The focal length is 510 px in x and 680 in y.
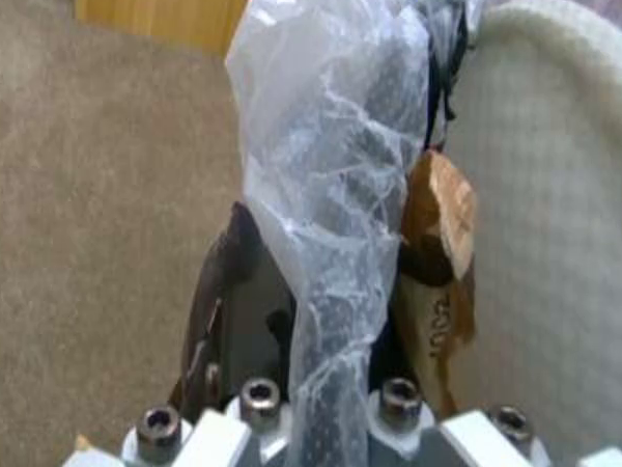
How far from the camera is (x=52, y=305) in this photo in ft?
1.52

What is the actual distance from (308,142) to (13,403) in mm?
404

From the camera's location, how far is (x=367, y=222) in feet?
0.38

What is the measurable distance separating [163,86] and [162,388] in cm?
34.9

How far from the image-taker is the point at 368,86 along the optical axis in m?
0.12

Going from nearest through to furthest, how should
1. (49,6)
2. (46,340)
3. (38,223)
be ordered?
(46,340) < (38,223) < (49,6)

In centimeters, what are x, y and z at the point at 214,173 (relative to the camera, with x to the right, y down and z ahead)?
(-12.5, -5.7, 64.4)

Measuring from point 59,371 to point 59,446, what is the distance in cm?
5.5

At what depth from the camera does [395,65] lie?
12.2 cm

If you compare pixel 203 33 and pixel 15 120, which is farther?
pixel 203 33

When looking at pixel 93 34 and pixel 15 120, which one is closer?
pixel 15 120

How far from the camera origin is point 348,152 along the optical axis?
11.7 cm

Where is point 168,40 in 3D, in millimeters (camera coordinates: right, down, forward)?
(-209, -211, 732)

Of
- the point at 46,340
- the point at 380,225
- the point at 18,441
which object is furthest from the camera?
the point at 46,340

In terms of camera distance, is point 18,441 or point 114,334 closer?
point 18,441

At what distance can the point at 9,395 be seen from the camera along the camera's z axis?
0.41m

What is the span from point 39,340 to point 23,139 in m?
0.20

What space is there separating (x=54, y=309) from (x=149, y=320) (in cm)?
9.3

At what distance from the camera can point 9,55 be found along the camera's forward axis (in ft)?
1.97

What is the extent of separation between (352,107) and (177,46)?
68.0cm

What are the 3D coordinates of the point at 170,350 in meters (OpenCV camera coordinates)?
(-0.142, 0.088, 0.494)

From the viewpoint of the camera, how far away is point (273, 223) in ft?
0.39

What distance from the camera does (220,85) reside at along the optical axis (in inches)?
29.19
